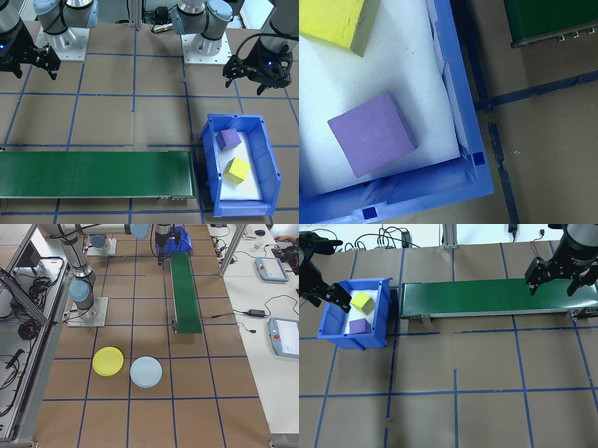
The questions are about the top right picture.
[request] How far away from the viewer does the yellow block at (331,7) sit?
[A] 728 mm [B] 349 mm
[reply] B
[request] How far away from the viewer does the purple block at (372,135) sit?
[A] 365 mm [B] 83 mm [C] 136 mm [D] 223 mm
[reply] A
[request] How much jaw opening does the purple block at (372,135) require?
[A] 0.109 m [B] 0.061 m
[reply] B
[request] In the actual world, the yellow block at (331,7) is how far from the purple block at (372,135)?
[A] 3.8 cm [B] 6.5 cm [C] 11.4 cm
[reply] C
